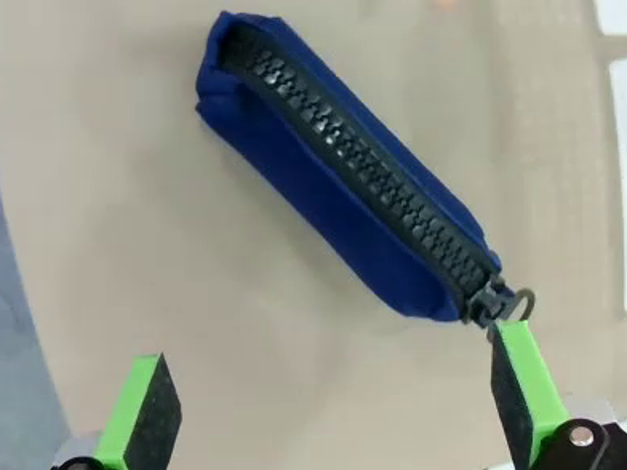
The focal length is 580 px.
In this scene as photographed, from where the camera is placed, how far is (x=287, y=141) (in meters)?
0.34

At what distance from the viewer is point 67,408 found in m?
0.38

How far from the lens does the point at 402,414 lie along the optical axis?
416mm

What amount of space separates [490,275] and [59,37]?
0.968 ft

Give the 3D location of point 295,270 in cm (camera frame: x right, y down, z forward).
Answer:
(-1.2, 2.4, 38.1)

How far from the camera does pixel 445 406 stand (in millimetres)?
419

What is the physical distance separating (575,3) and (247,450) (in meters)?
0.40

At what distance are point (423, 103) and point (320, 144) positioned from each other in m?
0.13

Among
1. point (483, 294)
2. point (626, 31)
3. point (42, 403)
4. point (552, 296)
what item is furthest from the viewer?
point (42, 403)

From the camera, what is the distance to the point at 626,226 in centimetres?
40.1

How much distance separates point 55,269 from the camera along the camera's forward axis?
0.36m

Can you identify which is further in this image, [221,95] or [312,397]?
[312,397]

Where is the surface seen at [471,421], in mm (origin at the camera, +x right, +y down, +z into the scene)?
(122, 145, 425)

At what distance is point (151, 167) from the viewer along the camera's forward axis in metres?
0.35

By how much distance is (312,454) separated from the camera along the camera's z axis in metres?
0.41

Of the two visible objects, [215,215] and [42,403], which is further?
[42,403]

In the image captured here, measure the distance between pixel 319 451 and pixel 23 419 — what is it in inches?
47.78

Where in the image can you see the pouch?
(341, 187)
